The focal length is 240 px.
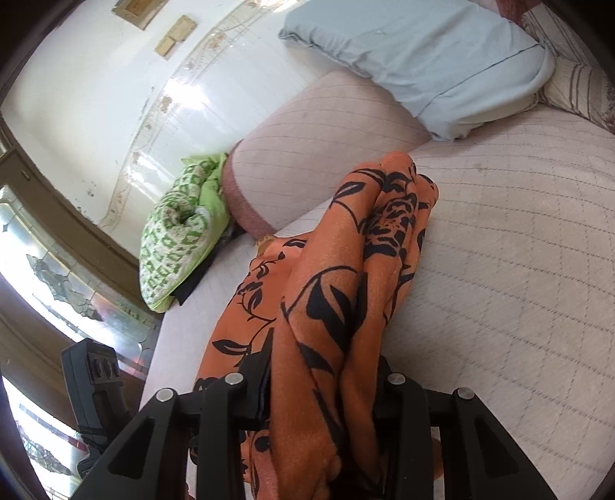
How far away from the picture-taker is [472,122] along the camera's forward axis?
22.4cm

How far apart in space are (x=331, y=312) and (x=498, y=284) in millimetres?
180

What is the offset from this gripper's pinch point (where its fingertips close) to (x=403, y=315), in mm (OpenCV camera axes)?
(89, 8, 88)

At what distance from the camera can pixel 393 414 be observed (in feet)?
0.210

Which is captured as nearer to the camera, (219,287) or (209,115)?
(219,287)

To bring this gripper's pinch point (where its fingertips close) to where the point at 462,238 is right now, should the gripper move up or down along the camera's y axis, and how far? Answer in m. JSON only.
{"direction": "up", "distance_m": 0.071}

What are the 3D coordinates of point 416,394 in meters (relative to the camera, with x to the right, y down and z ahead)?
(0.036, 0.042, 0.067)

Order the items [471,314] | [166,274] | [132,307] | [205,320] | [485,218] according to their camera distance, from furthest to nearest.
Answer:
1. [132,307]
2. [166,274]
3. [205,320]
4. [485,218]
5. [471,314]

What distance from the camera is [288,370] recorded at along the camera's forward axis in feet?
0.242

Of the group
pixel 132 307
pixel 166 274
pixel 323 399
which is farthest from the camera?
pixel 132 307

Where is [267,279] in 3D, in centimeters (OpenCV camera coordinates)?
(-4.4, 0.9, 23.4)

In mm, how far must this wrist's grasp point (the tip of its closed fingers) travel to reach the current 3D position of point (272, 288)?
103

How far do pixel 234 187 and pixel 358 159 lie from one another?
0.306 meters

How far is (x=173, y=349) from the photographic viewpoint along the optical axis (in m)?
0.566

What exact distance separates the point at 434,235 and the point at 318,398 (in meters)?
0.239

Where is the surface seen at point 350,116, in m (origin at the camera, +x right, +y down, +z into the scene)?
(0.075, -0.298, 0.384)

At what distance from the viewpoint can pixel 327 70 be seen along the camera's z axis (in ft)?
1.697

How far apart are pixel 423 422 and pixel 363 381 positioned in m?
0.026

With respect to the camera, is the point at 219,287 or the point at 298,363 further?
the point at 219,287

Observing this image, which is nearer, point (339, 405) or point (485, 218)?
point (339, 405)

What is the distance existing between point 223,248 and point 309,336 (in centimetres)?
66.5

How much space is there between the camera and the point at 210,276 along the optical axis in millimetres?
632

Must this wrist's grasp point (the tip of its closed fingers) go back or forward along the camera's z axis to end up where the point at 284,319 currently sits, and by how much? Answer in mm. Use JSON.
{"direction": "back", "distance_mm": 44}

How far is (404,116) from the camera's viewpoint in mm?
353

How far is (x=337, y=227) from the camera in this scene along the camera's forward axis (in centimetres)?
10.4

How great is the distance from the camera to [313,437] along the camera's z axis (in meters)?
0.061

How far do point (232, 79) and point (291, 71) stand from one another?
192mm
